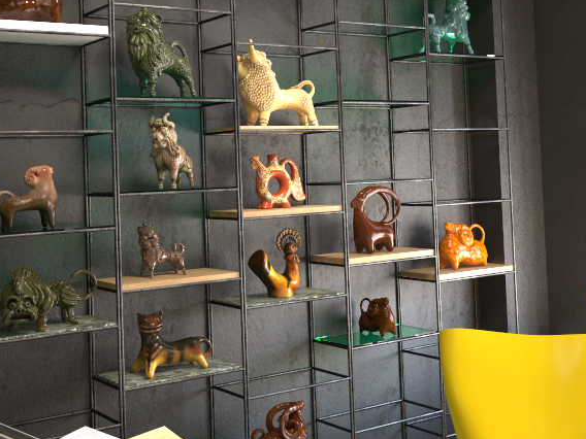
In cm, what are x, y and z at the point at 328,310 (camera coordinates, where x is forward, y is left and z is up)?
(405, -16, -39)

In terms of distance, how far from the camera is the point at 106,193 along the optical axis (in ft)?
10.8

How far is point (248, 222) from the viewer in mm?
3804

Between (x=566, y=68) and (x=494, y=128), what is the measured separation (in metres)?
0.51

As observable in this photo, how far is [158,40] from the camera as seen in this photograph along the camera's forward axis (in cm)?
331

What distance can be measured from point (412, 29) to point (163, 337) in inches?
73.5

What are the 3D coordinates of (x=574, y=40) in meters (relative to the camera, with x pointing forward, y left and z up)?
(4.33, -1.35, 0.86)

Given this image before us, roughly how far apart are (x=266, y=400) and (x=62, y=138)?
4.54 ft

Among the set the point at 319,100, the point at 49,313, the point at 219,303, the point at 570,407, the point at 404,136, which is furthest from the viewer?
the point at 404,136

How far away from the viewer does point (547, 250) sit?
4.57m

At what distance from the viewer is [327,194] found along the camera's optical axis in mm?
4031

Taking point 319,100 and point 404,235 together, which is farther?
point 404,235

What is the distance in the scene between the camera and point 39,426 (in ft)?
10.9

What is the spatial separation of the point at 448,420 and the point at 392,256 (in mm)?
1030

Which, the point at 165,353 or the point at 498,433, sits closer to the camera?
the point at 498,433

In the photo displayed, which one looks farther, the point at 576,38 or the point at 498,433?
the point at 576,38

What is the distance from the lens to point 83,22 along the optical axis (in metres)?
3.36

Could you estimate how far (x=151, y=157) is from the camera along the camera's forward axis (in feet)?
11.1

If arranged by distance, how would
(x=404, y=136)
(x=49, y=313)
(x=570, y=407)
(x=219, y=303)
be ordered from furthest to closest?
1. (x=404, y=136)
2. (x=219, y=303)
3. (x=49, y=313)
4. (x=570, y=407)

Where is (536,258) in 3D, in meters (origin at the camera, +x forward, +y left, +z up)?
(4.54, -1.20, -0.19)

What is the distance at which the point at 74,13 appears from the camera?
335 centimetres

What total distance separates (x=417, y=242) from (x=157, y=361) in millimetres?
1510

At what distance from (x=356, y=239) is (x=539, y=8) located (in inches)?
62.3
